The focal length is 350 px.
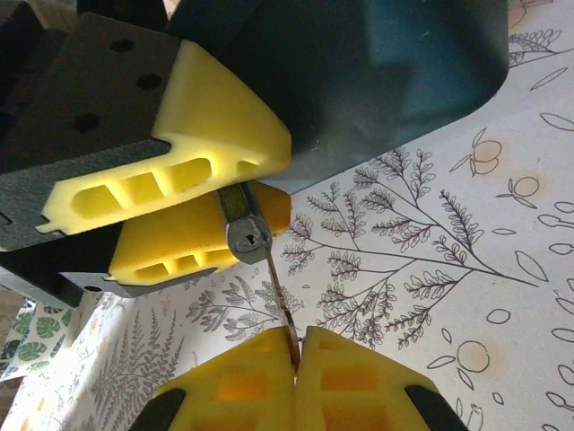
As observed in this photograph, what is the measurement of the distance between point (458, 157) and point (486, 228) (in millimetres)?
32

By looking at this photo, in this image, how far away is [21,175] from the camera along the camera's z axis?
0.071 meters

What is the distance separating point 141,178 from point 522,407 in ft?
0.373

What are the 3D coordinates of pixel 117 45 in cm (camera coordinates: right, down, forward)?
(-4.6, -4.5, 9.3)

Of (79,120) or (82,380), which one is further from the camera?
(82,380)

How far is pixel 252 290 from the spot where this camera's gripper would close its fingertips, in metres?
0.103

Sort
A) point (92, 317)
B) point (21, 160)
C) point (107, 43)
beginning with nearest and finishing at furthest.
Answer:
point (21, 160) < point (107, 43) < point (92, 317)

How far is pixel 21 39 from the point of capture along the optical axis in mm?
96

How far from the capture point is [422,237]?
0.129m

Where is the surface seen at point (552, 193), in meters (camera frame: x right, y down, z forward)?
(0.078, -0.006, 0.103)

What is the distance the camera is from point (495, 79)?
9.0 centimetres

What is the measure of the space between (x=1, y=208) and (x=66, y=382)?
15.34 inches

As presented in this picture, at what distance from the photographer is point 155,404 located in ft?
0.199

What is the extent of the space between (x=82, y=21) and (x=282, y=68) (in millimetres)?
57

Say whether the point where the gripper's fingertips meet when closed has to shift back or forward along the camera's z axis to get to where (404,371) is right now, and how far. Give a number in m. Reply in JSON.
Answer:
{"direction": "back", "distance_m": 0.025}

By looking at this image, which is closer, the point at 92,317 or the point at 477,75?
the point at 477,75

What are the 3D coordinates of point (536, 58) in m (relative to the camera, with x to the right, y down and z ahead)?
(0.088, -0.056, 0.123)

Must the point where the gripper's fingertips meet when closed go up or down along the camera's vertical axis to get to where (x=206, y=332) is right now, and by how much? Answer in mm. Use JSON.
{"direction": "down", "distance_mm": 35}

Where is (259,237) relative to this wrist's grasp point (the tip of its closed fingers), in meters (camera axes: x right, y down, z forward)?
(-0.010, -0.029, 0.008)

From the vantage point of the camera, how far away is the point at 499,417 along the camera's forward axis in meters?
0.092

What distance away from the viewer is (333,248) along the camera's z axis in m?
0.161

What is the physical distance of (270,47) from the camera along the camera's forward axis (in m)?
0.093

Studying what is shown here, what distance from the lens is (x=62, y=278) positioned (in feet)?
0.385

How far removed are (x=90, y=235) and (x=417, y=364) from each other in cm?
11.7

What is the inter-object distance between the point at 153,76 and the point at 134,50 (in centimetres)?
1.2

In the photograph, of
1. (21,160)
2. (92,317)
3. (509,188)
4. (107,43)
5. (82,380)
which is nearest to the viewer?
(21,160)

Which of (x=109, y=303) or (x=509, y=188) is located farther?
(x=109, y=303)
